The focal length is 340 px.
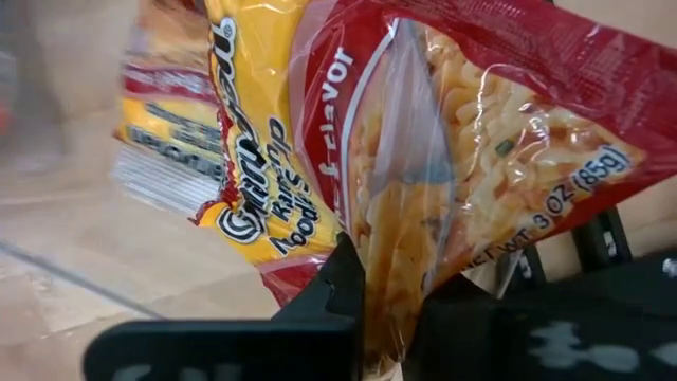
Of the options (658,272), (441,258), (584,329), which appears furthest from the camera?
(658,272)

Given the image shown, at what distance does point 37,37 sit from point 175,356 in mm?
318

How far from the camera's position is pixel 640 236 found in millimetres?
228

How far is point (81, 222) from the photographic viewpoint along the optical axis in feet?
0.809

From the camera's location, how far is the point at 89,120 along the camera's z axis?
0.246 metres

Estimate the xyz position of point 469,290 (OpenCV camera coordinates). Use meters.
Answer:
(0.026, 0.020, 0.068)

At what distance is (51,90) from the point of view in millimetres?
247

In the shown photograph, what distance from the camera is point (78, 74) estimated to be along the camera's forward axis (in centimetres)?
24.6

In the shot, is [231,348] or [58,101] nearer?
[231,348]

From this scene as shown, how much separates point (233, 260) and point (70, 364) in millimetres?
144

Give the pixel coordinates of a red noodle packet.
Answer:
(444, 138)

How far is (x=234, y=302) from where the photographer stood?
0.240 m

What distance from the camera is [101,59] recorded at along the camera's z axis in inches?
9.62

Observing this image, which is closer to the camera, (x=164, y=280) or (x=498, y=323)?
(x=498, y=323)

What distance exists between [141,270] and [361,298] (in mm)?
234

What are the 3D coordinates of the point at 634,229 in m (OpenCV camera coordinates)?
(0.200, 0.026, 0.228)

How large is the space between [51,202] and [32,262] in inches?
1.84

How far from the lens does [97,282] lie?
0.246 meters
